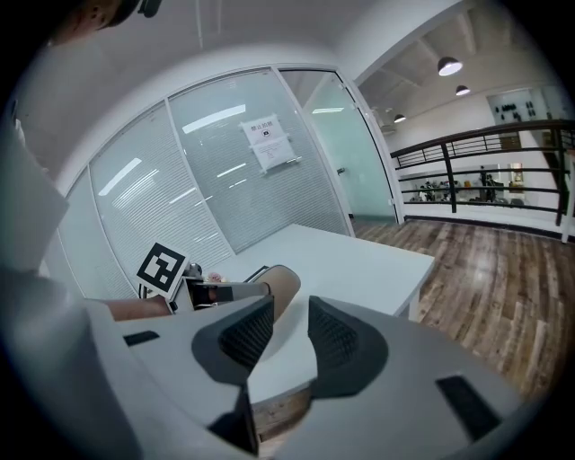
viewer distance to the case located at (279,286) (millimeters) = 225
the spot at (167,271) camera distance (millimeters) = 130
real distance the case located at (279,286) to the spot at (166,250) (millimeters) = 181
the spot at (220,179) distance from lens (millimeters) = 960
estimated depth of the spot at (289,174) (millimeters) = 1126
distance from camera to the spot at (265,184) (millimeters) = 1072
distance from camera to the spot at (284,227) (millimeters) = 1164
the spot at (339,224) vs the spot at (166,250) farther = spot at (339,224)
